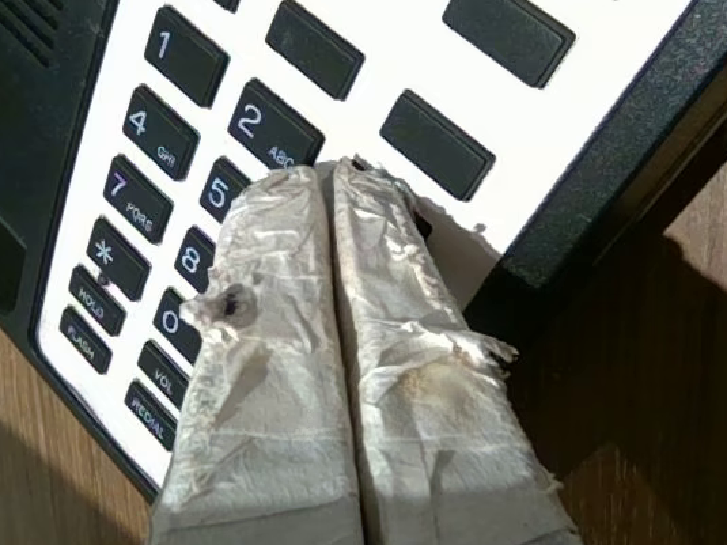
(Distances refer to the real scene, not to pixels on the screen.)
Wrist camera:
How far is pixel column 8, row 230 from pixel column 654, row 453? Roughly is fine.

~15 centimetres

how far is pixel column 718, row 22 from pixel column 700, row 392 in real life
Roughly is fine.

~7 centimetres

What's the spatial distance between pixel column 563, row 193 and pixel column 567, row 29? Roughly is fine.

~2 centimetres

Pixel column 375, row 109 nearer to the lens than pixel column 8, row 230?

yes

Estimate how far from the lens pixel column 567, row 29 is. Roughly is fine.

~10 centimetres

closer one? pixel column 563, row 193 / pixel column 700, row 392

pixel column 563, row 193

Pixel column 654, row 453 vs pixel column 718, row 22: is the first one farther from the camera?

yes

